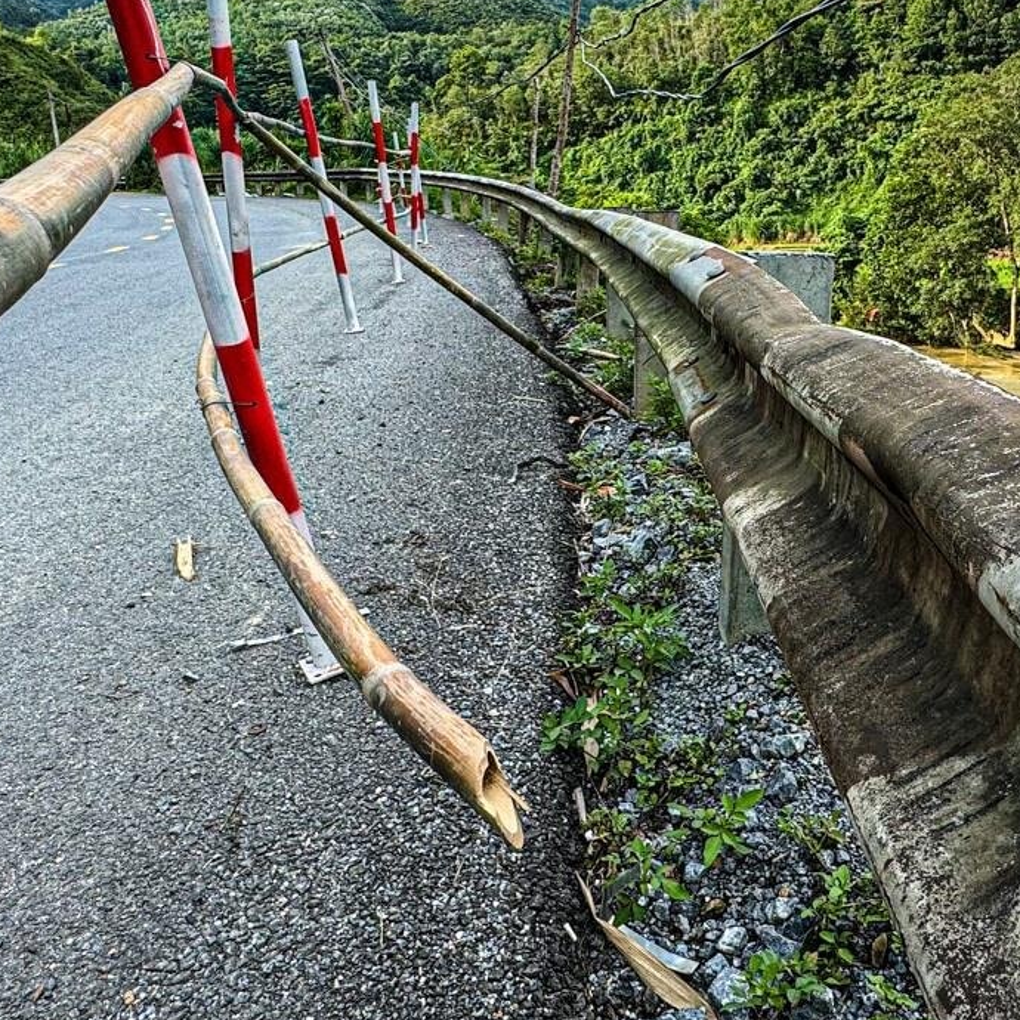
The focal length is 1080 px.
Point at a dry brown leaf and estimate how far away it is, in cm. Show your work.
Pixel: (648, 963)
Endpoints: (578, 886), (716, 1017)
Span in pixels = √((716 − 578)² + (1017 − 886)²) = 190 px
True span ≈ 16.6 cm
Distance = focal length × true span / span in pixels = 1080 × 16.6 / 190 = 94.4 cm
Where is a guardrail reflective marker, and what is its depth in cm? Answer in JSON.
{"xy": [175, 132], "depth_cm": 117.5}
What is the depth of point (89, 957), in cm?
95.9
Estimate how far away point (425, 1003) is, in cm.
91.5
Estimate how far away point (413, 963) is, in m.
0.947
